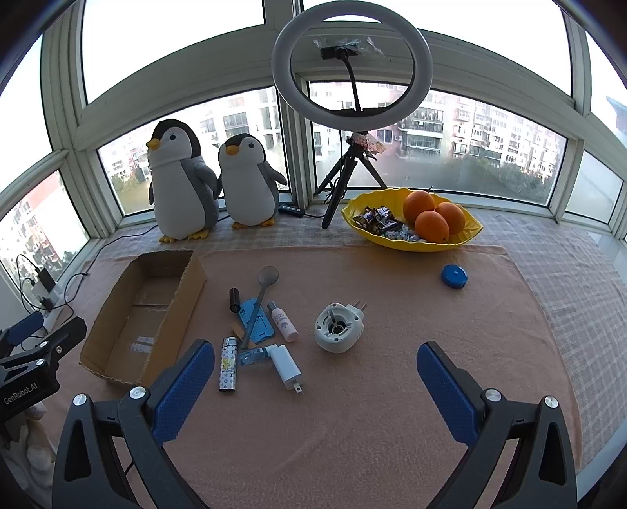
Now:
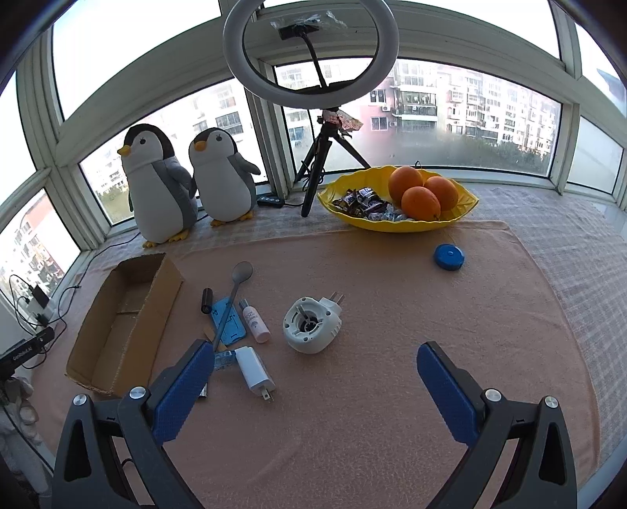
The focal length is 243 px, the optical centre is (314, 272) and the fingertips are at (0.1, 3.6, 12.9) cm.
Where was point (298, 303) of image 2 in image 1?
[329, 308]
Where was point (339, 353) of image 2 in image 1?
[360, 354]
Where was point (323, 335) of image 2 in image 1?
[351, 337]
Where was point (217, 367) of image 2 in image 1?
[247, 362]
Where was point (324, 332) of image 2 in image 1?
[352, 335]
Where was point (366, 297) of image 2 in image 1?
[382, 307]
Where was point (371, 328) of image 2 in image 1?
[387, 334]
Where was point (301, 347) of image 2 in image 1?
[330, 347]
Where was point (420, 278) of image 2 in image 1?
[428, 293]
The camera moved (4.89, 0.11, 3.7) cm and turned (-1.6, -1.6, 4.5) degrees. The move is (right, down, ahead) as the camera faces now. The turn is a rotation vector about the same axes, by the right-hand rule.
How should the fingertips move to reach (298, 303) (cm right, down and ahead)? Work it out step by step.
Same point in image 1: (329, 308)
Lens distortion: small
With the camera's turn undone = (329, 308) rotated by (1.6, 1.6, -4.5) degrees = (338, 300)
Disparity in x = 338 − 298 = 40 px
Pixels from centre = 338 − 314 = 24 px
Depth = (focal length × move right − pixels from centre × move ahead) ÷ disparity = (243 × 4.89 − 24 × 3.7) ÷ 40 = (1188.27 − 88.8) ÷ 40 = 1099.47 ÷ 40 = 27.5 cm
Right of the camera = (x − centre x) × depth ÷ focal length = (298 − 314) × 27.5 ÷ 243 = -1.8 cm
Down from the camera = (y − centre y) × depth ÷ focal length = (303 − 272) × 27.5 ÷ 243 = 3.5 cm
Offset = (right, down, depth) − fingertips = (-1.8, 3.5, 27.5) − (0.1, 3.6, 12.9) = (-1.9, -0.1, 14.6) cm
Between the fingers? no
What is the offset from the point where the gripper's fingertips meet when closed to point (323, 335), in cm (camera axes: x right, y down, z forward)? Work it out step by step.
Same point in image 1: (351, 337)
Lens distortion: small
With the camera's turn undone = (351, 337) rotated by (1.6, 1.6, -4.5) degrees = (362, 327)
Disparity in x = 362 − 323 = 39 px
Pixels from centre = 362 − 314 = 48 px
Depth = (focal length × move right − pixels from centre × move ahead) ÷ disparity = (243 × 4.89 − 48 × 3.7) ÷ 39 = (1188.27 − 177.6) ÷ 39 = 1010.67 ÷ 39 = 25.9 cm
Right of the camera ≈ 1.0 cm
Down from the camera ≈ 6.9 cm
Offset = (right, down, depth) − fingertips = (1.0, 6.9, 25.9) − (0.1, 3.6, 12.9) = (0.9, 3.3, 13.0) cm
Between the fingers? no
